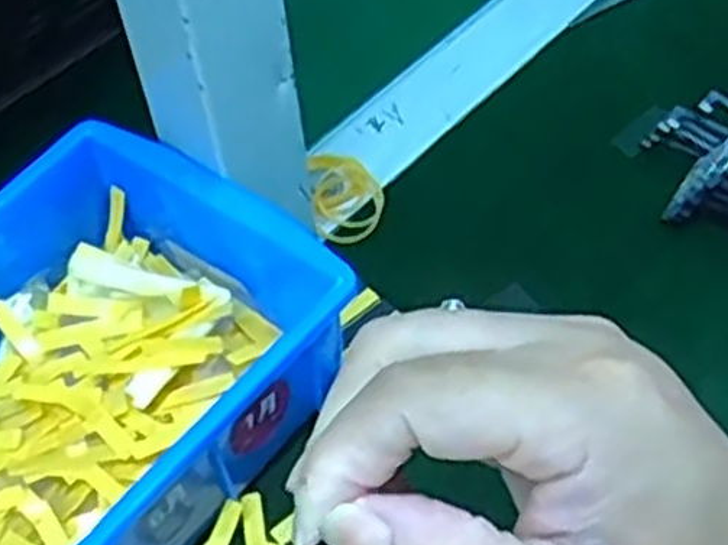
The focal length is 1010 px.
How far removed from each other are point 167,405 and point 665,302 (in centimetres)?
20.4

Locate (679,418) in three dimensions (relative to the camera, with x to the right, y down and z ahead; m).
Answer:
(0.059, 0.028, 0.188)

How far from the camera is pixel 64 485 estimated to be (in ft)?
1.117

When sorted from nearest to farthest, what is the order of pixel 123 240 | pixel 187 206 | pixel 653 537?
pixel 653 537, pixel 187 206, pixel 123 240

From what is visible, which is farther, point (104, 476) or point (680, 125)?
point (680, 125)

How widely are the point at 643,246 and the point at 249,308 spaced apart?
0.171 meters

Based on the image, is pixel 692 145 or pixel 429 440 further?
pixel 692 145

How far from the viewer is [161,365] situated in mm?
361

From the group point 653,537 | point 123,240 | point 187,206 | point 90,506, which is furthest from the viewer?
point 123,240

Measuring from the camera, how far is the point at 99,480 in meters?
0.340

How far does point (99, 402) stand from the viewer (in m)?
0.358

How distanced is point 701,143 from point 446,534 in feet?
1.027

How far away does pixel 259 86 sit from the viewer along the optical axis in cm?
36.1

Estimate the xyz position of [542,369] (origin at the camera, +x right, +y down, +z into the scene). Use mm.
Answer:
(33, 18, 188)

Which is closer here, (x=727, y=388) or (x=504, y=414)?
(x=504, y=414)

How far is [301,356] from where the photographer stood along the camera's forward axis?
342 mm

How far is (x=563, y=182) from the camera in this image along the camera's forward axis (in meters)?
0.462

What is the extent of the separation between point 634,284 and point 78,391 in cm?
22.8

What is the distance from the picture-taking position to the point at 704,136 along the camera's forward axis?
1.469 feet

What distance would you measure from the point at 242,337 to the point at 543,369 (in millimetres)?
214

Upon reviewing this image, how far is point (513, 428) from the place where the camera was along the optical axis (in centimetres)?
18.3

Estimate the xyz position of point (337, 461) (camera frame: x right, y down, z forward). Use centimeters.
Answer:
(-0.5, 3.6, 19.2)

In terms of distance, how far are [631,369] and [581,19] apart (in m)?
0.377
